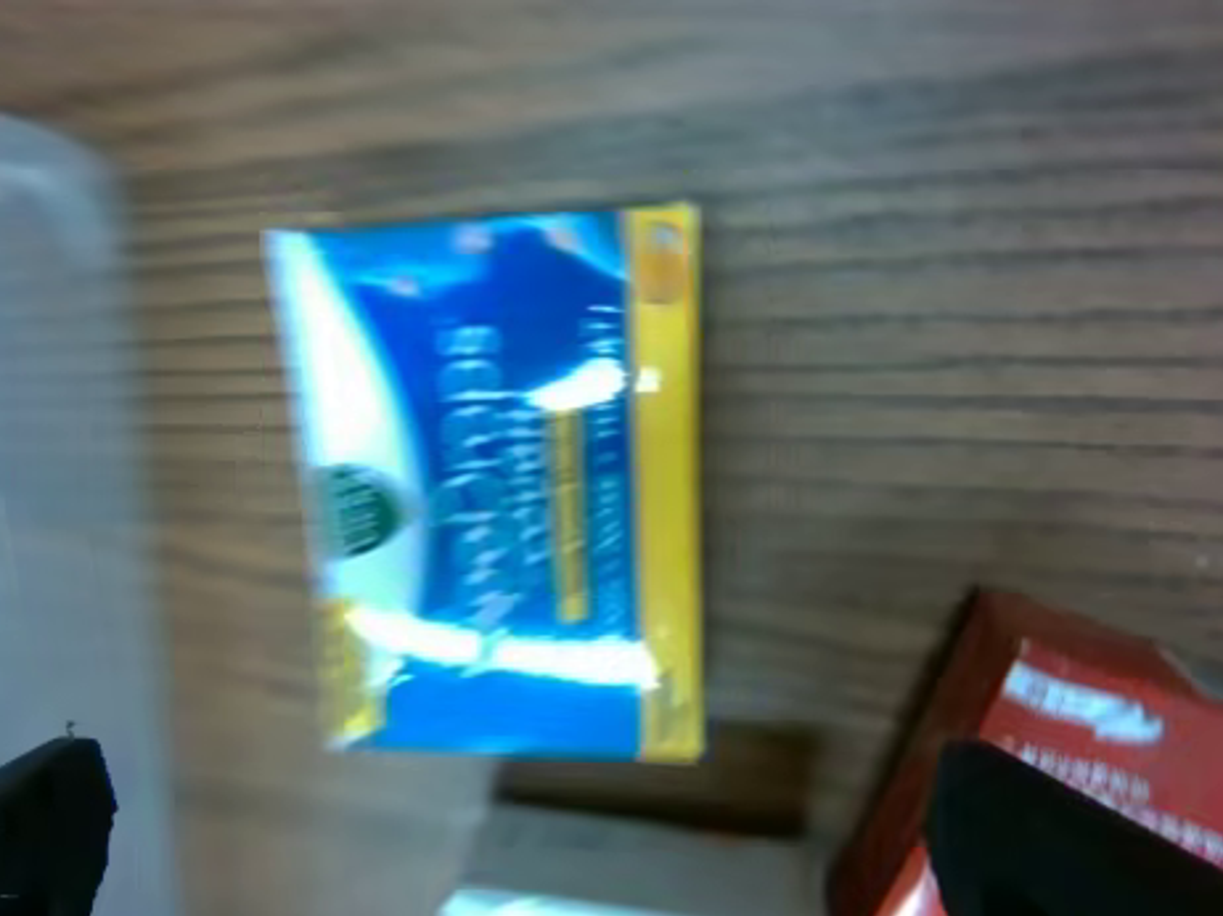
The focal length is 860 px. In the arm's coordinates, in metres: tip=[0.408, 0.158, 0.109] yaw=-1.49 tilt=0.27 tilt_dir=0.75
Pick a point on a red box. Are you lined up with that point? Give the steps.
Red box: pixel (1211, 755)
Spot straight below the gripper: (574, 565)
Gap right in the image ~ 0.119 m
Gap up in the image ~ -0.031 m
Image right, in the arm's axes = (cos(yaw), sin(yaw)) = (cos(-1.49), sin(-1.49)) = (0.081, -0.997)
Image up, in the arm's axes = (-sin(yaw), cos(yaw)) = (0.997, 0.081)
Move = gap right * image right + gap up * image up = 0.119 * (0.081, -0.997) + (-0.031) * (0.997, 0.081) = (-0.021, -0.121) m
New position = tip + move = (0.408, 0.158) + (-0.021, -0.121) = (0.387, 0.037) m
Length of the move = sqrt((-0.021)**2 + (-0.121)**2) = 0.123 m
Lined up (within 0.02 m)? 0.123 >= 0.02, so no
